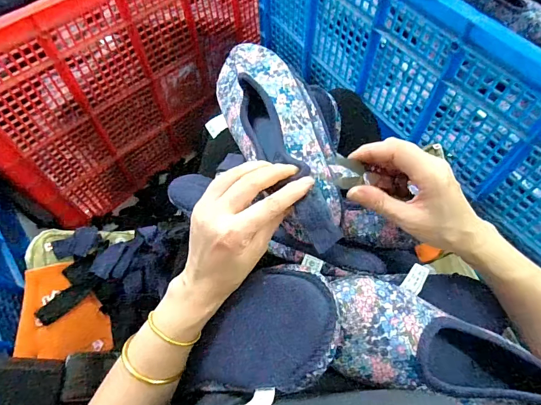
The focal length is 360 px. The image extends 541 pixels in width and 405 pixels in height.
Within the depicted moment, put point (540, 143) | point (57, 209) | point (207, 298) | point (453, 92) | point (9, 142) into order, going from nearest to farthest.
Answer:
point (207, 298) → point (540, 143) → point (453, 92) → point (9, 142) → point (57, 209)

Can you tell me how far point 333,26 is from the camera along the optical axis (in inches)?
25.69

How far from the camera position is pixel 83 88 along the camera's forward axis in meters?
0.74

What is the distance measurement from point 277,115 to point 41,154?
62.9 centimetres

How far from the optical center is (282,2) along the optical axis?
76.0 cm

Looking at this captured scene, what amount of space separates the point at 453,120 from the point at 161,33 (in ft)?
2.11

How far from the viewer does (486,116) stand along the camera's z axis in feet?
1.57

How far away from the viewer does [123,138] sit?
912 mm

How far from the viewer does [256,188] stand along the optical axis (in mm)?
293

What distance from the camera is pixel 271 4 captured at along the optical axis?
79.1 centimetres

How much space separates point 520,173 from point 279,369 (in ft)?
1.43

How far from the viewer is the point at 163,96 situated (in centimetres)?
90.6

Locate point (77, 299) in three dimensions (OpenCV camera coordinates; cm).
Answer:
(-25.7, 13.0, 49.3)

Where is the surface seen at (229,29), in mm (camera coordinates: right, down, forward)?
(-108, -464, 953)

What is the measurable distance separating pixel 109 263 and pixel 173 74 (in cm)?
55.0

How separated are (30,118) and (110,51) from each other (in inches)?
8.03

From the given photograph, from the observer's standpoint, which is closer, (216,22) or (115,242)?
(115,242)

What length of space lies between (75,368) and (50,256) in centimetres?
14.5

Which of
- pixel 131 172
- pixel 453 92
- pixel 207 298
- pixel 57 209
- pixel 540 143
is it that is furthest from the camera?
pixel 131 172

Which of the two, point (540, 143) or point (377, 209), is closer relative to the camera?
point (377, 209)

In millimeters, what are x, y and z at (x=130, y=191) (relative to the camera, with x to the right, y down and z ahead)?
(-391, -32, 1025)
